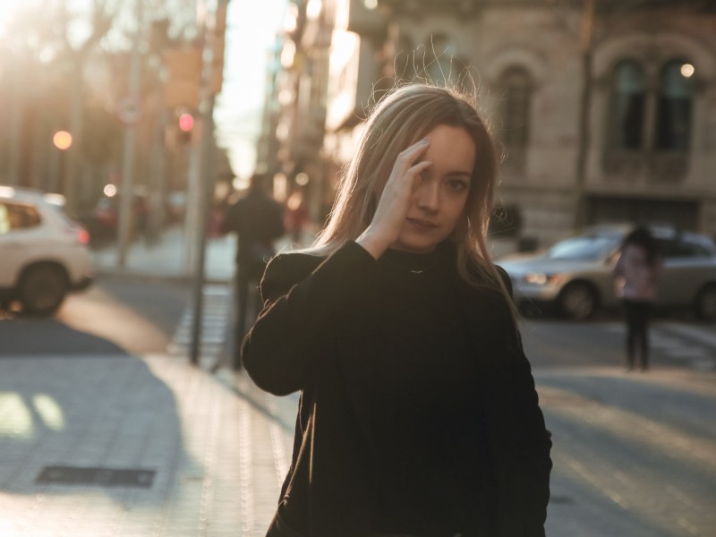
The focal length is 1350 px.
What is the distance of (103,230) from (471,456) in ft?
141

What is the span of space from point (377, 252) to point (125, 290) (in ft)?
71.6

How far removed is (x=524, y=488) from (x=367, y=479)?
12.0 inches

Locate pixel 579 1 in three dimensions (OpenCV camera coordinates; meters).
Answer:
(6.53, -7.88, 39.72)

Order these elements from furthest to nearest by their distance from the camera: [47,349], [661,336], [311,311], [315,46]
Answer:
[315,46] → [661,336] → [47,349] → [311,311]

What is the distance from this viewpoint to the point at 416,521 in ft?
7.77

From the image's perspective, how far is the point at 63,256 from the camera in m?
18.2

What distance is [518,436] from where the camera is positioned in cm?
253

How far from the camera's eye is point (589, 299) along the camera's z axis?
22.9m

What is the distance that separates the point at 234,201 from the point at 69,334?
3.85m

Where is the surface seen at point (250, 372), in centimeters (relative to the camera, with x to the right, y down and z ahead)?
(-20, 19, 251)

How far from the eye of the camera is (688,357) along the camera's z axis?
17.9 metres

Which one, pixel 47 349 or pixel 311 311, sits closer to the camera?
pixel 311 311

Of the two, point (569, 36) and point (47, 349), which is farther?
point (569, 36)

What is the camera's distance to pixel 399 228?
2436 mm

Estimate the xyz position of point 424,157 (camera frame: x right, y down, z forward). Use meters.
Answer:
(0.12, -0.21, 2.53)

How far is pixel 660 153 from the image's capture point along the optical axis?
3978 centimetres

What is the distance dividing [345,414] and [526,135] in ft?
126

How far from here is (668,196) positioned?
39.9 metres

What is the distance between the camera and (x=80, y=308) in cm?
1948

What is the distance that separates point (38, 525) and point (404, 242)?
13.2ft

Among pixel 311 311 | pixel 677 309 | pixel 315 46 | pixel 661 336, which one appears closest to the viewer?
pixel 311 311

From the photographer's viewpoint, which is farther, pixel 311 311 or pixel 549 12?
pixel 549 12
